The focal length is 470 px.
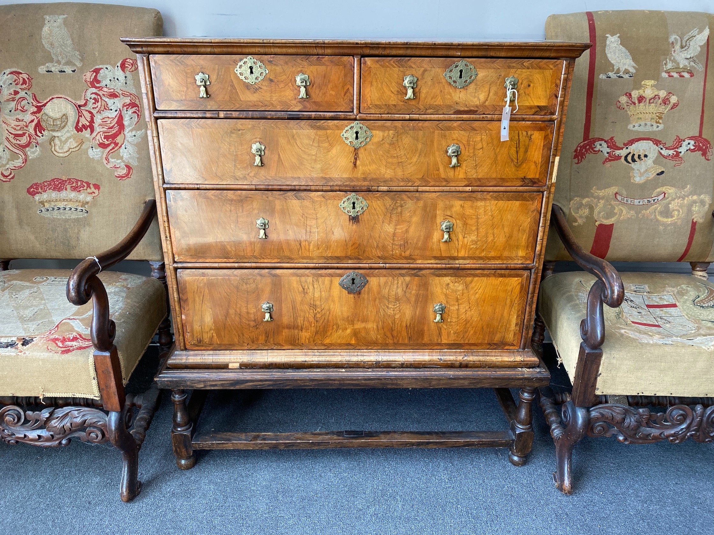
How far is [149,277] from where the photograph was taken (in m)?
1.97

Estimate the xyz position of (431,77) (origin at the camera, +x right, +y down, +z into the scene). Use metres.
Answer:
(0.22, -0.57, 1.42)

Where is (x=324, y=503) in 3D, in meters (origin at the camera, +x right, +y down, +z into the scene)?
(-0.12, 0.86, 1.71)

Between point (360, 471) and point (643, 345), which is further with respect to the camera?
point (360, 471)

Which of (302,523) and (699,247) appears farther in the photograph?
(699,247)

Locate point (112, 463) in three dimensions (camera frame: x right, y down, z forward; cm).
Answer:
(-97, 78, 186)

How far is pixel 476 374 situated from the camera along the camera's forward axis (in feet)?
5.63

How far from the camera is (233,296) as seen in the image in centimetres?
164

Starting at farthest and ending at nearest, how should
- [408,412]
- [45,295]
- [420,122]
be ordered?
1. [408,412]
2. [45,295]
3. [420,122]

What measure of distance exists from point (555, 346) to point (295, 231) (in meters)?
1.11

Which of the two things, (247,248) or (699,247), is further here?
(699,247)

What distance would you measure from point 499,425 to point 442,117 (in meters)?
1.38

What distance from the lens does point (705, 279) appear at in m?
2.04

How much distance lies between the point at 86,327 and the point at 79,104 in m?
0.94

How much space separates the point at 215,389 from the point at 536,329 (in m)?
1.47

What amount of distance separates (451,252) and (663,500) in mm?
1229

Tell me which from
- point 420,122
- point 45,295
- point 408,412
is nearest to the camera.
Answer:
point 420,122

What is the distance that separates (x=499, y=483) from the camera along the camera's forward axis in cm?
180

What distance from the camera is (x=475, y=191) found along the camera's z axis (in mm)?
1535

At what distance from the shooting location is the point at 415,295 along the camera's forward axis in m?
1.67

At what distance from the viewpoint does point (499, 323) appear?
1706mm

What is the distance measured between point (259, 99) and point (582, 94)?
133cm

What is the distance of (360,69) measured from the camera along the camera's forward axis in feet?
4.59
